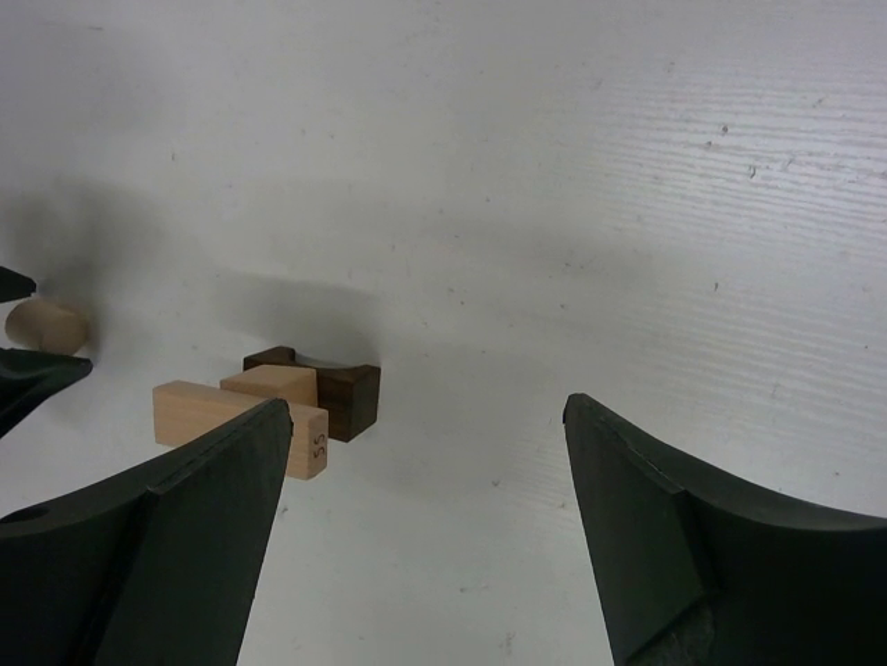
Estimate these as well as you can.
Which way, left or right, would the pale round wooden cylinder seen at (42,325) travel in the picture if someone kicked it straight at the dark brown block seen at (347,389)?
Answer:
right
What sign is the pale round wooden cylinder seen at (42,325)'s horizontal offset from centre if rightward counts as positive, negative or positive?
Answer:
negative
